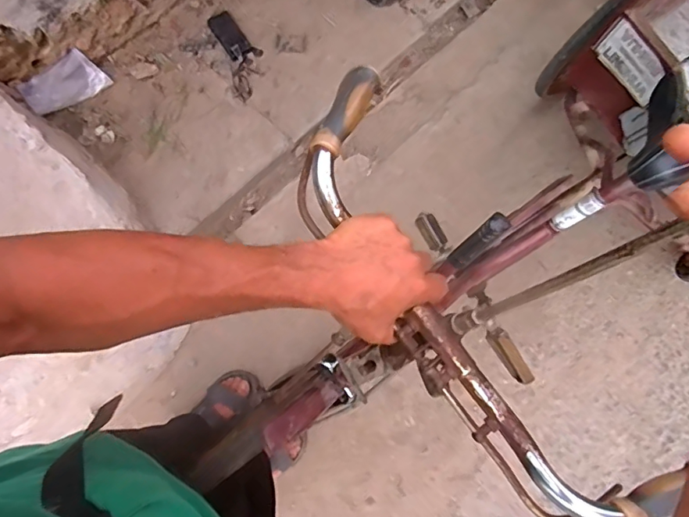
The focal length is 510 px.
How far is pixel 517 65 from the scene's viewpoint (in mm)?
1633

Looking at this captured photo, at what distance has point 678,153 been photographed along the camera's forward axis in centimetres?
22.6

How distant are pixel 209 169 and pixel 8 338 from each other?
124.0 centimetres

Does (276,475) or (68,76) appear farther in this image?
(68,76)

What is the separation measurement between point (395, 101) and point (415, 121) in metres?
0.09

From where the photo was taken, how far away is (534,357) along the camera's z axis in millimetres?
1418

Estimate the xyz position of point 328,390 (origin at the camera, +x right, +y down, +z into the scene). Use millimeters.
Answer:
(-24, 206, 801)

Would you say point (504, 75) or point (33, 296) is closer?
point (33, 296)

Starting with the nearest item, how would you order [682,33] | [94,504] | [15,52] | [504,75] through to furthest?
[94,504], [682,33], [15,52], [504,75]

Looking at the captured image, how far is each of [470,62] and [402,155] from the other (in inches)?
17.24

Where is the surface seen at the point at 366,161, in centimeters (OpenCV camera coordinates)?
(6.9, -29.6, 152.2)

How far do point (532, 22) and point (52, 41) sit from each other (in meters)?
1.51

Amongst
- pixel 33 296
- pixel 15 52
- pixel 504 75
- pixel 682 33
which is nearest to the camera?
pixel 33 296

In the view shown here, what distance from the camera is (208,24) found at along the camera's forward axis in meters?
1.63

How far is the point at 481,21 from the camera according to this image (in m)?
1.70

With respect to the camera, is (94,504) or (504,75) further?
(504,75)

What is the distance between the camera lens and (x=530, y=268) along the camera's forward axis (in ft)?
5.05

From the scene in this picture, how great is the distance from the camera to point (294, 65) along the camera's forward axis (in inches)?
63.25

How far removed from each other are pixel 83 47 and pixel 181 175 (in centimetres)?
49.4

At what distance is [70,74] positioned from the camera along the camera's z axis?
1.52 m

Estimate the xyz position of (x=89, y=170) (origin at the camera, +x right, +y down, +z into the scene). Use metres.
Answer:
(-0.698, -0.242, 1.396)

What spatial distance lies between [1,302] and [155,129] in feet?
4.45

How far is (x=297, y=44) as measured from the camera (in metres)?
1.62
